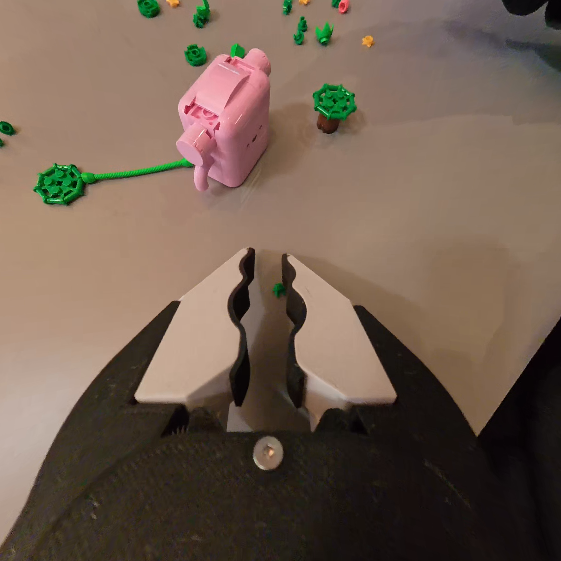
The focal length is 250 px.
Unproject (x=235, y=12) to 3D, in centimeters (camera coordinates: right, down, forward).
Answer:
(-3.8, -22.3, 21.1)

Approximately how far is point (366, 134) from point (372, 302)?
0.414ft

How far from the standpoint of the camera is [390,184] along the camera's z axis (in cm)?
18.2

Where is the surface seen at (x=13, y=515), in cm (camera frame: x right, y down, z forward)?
(-12.6, 11.1, 11.6)

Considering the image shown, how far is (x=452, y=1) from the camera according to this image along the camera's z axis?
0.776 feet

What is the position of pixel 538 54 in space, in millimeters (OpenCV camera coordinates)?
(224, -196, 228)

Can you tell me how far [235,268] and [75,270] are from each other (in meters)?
0.11

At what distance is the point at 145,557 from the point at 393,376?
0.205 ft

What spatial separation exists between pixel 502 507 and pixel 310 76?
9.98 inches

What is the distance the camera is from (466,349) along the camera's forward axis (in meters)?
0.16

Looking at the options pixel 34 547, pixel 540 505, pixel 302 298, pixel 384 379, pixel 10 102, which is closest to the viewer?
pixel 34 547

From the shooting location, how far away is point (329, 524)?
1.65 inches

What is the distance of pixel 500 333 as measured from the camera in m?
0.16

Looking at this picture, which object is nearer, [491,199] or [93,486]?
[93,486]

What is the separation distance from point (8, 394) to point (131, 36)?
261mm

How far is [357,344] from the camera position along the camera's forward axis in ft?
0.26

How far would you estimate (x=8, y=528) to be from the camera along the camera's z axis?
114 mm

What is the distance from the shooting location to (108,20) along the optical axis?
0.20 meters

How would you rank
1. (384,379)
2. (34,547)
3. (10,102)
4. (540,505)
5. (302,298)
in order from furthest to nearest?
1. (10,102)
2. (540,505)
3. (302,298)
4. (384,379)
5. (34,547)

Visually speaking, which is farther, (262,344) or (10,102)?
(10,102)

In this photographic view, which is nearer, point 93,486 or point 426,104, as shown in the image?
point 93,486

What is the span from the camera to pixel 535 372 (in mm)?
158

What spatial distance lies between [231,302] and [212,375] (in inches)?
1.28
